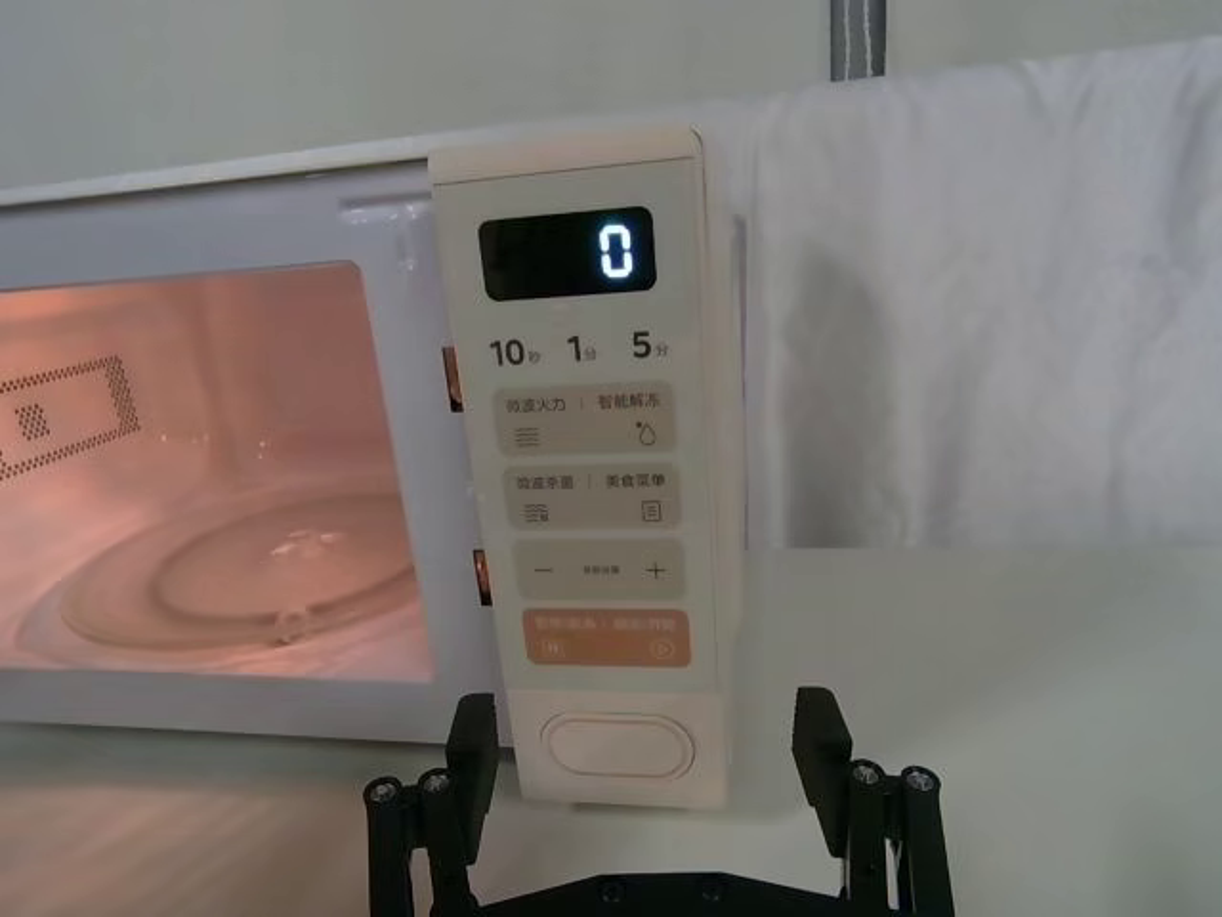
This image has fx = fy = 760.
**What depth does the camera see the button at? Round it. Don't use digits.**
Twenty-eight centimetres.

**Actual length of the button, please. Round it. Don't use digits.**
Five centimetres.

